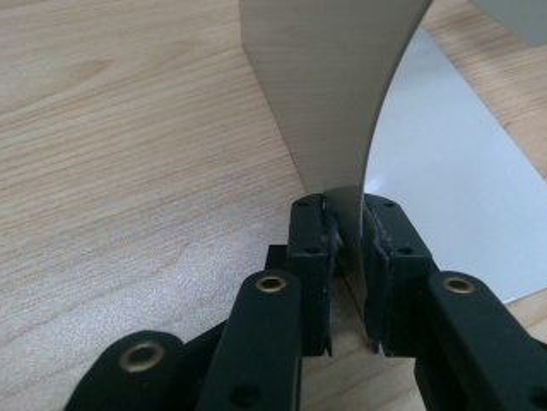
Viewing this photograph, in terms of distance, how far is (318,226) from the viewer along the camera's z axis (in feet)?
0.273

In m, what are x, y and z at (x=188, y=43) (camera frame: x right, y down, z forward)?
(-0.036, -0.070, 0.163)

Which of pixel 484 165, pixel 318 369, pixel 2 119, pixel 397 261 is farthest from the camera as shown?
pixel 2 119

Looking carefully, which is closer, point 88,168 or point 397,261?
point 397,261

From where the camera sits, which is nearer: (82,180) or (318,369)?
(318,369)

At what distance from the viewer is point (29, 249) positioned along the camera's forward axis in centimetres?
11.2

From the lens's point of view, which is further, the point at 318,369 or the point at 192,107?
the point at 192,107

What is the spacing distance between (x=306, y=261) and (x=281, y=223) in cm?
4.6

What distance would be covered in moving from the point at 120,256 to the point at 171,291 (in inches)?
0.76

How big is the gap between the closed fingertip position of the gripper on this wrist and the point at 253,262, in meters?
0.028

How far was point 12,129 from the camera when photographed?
136 millimetres

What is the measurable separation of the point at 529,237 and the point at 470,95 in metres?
0.074

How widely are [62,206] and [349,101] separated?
0.313ft

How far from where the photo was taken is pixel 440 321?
0.059 meters

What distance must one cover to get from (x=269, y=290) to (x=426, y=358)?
0.032 m

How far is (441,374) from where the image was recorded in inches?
2.41

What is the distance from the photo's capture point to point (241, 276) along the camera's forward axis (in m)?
0.109

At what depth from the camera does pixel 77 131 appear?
5.35 inches

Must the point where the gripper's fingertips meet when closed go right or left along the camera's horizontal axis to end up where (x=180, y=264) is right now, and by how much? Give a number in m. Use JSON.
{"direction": "left", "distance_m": 0.047}

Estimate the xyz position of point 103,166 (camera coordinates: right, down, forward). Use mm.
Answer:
(-56, -13, 128)

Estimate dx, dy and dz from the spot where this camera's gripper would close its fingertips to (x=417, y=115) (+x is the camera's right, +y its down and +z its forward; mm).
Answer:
(34, -40, 24)

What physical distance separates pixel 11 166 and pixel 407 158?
0.130 meters

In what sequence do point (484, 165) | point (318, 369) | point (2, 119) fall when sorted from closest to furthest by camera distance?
1. point (318, 369)
2. point (484, 165)
3. point (2, 119)

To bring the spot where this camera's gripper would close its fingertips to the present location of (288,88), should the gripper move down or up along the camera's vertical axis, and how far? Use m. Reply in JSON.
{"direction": "up", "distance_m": 0.039}

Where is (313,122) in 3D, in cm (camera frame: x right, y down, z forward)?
(1.0, -2.1, 9.2)

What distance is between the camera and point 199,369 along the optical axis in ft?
0.209

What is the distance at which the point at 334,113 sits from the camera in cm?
8.0
